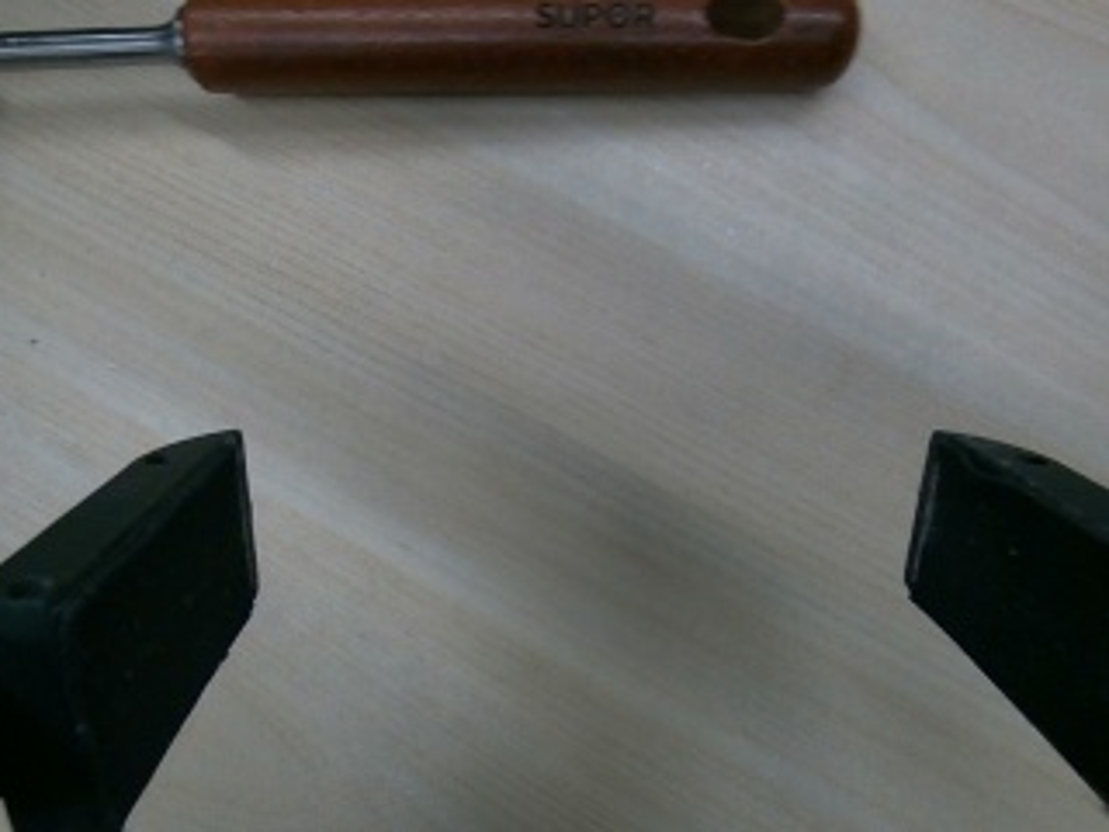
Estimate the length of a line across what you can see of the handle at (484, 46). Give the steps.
True span ≈ 12.7 cm
Edges: (185, 46), (854, 46)
Span in the image = 854 − 185 = 669 px
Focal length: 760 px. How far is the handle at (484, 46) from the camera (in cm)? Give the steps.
Distance = focal length × true span ÷ span in the image = 760 × 12.7 ÷ 669 = 14.4 cm
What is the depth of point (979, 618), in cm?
8.5
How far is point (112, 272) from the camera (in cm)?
15.8
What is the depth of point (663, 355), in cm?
15.1
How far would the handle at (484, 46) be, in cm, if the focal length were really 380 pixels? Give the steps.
Distance = focal length × true span ÷ span in the image = 380 × 12.7 ÷ 669 = 7.2 cm
